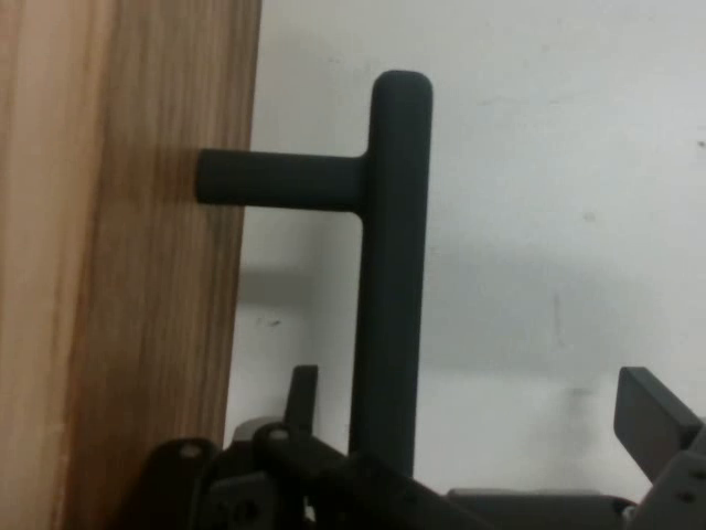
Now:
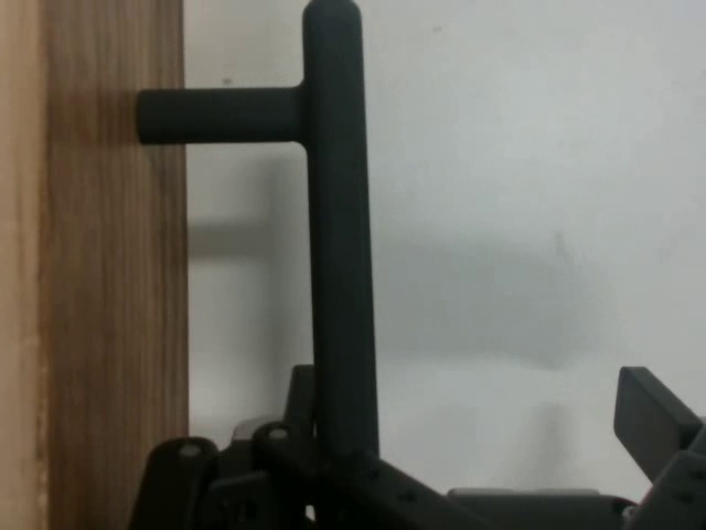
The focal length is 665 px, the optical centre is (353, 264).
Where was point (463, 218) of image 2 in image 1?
out of view
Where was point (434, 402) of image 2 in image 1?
out of view
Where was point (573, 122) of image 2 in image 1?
out of view
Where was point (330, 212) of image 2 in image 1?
moved
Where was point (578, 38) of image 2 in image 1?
out of view
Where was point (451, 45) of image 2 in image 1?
out of view
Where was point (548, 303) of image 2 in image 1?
out of view
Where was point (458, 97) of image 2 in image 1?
out of view
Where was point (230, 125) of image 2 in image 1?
moved
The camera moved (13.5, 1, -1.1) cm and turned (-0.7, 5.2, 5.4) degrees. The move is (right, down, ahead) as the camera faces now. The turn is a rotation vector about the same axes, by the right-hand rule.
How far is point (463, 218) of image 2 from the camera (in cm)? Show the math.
In image 1: out of view, so can't triangulate
Estimated depth ≈ 24.0 cm
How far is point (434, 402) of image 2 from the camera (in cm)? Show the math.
In image 1: out of view, so can't triangulate
Estimated depth ≈ 23.4 cm
